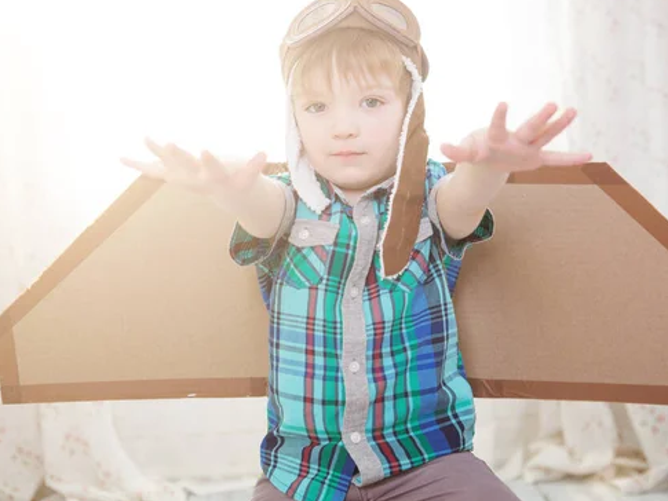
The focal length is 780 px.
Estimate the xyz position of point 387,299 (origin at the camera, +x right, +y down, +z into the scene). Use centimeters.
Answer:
(7, 6, 95)

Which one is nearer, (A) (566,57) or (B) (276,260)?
(B) (276,260)

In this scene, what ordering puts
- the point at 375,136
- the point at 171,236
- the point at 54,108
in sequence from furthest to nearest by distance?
the point at 54,108
the point at 171,236
the point at 375,136

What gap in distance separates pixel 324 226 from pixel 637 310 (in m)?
0.44

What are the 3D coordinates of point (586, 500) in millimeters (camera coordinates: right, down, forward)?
(509, 505, 1568)

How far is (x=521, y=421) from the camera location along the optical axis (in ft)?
5.62

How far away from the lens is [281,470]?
944mm

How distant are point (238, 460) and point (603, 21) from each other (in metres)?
1.20

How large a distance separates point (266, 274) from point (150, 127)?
64 cm

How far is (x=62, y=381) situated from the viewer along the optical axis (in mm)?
1063

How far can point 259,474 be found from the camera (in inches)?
67.7

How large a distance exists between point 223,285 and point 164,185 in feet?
0.53

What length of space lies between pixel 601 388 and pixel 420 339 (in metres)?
0.29

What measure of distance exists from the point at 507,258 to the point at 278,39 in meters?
0.70

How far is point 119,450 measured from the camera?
1638 millimetres

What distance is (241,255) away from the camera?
3.16ft

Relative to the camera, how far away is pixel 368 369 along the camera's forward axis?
932mm

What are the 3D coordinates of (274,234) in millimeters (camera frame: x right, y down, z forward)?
(-73, -19, 963)

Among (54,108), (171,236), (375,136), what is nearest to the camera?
(375,136)

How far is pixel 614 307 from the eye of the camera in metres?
1.06

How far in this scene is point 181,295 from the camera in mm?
1091

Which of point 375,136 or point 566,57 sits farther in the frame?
point 566,57

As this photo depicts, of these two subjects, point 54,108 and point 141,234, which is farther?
point 54,108
